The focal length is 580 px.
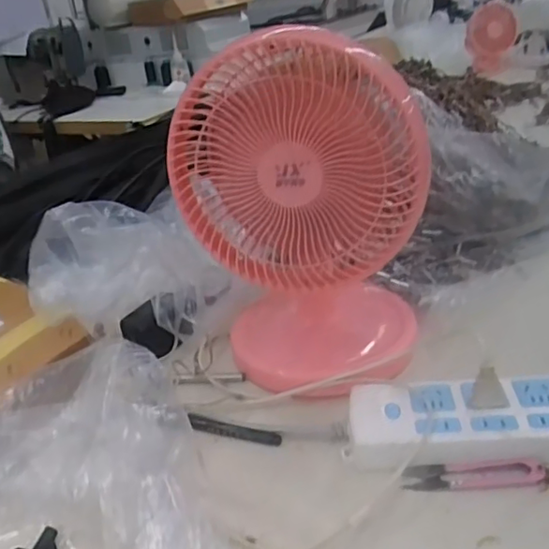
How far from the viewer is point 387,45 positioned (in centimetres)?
202.0

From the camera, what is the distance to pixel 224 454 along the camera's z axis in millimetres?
491

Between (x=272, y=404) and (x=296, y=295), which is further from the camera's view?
(x=296, y=295)

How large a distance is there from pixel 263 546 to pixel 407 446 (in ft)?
0.423

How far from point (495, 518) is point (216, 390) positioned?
0.268 m

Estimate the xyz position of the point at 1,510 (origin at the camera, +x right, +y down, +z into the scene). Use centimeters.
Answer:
(-20.7, 17.9, 44.2)

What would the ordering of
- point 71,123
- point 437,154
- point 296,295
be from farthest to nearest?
1. point 71,123
2. point 437,154
3. point 296,295

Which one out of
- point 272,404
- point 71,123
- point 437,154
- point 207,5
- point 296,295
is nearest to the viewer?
point 272,404

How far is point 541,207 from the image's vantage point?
73.2 centimetres

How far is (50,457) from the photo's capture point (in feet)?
1.478

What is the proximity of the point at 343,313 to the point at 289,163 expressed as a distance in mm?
223

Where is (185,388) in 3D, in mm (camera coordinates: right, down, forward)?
(-87, 111, 566)

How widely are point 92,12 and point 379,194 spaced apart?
2196 millimetres

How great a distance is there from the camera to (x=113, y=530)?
0.400 m

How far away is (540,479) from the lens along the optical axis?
42.5 centimetres

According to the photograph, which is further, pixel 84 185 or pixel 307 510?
pixel 84 185

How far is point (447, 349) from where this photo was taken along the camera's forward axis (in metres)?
0.594

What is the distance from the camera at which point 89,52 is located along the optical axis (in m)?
2.358

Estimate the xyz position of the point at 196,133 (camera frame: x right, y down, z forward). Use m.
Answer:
(-0.065, -0.117, 0.485)

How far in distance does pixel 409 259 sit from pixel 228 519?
403 millimetres

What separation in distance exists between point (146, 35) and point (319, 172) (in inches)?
78.33

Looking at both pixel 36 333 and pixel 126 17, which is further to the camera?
pixel 126 17

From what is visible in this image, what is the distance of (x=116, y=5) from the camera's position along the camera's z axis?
2.203m
